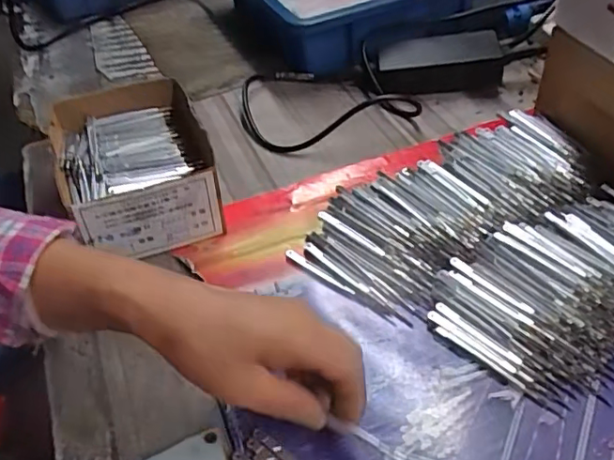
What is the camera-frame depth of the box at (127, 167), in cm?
51.2
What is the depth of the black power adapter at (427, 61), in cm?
64.0
